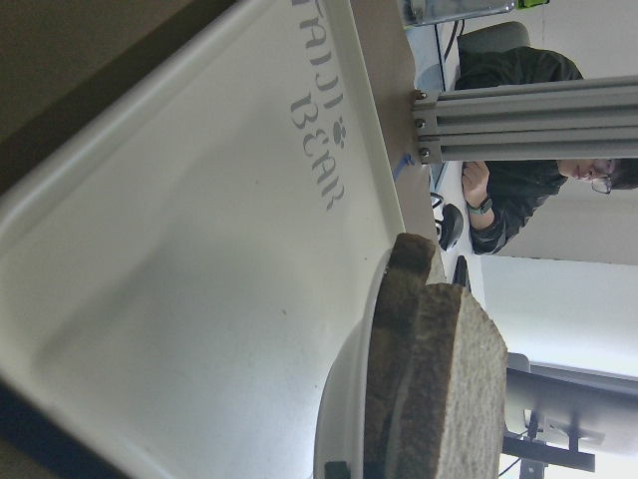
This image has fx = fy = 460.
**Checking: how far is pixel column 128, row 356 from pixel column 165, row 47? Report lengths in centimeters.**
My estimate is 11.5 cm.

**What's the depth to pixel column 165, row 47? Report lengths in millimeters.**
Roughly 175 mm from the viewpoint.

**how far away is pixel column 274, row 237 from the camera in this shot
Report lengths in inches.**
Its depth is about 9.7 in.

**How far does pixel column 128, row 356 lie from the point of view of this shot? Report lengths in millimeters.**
It's roughly 165 mm from the lens.

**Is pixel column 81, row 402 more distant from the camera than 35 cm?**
no

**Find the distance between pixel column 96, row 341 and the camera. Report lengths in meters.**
Roughly 0.154 m.

